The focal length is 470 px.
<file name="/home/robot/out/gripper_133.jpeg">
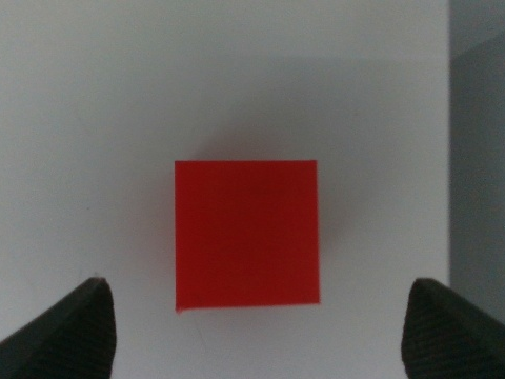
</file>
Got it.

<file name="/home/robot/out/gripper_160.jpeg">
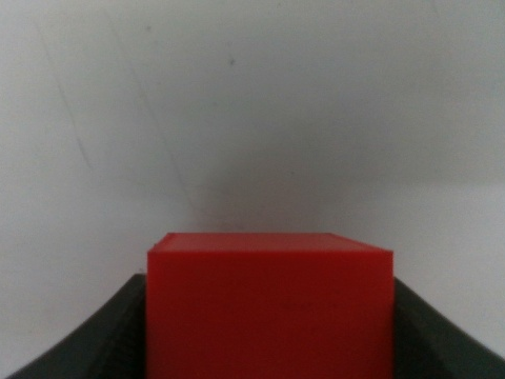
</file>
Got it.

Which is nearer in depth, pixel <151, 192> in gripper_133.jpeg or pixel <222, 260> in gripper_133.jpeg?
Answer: pixel <222, 260> in gripper_133.jpeg
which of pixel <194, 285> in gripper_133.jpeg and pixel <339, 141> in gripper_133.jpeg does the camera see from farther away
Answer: pixel <339, 141> in gripper_133.jpeg
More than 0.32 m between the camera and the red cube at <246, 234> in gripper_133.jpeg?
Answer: no
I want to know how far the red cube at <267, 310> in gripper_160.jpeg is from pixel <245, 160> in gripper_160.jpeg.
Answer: ~0.066 m
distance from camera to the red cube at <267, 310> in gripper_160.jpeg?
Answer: ~0.097 m
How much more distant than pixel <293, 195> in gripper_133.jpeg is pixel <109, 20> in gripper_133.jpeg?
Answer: ~0.046 m
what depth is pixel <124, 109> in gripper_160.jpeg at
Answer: ~0.150 m
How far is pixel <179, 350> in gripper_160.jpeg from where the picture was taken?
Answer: ~0.096 m
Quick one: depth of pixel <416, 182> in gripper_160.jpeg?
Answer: ~0.161 m
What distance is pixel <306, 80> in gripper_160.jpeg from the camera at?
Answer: ~0.160 m
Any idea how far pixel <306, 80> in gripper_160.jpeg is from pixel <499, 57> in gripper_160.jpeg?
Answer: ~0.069 m
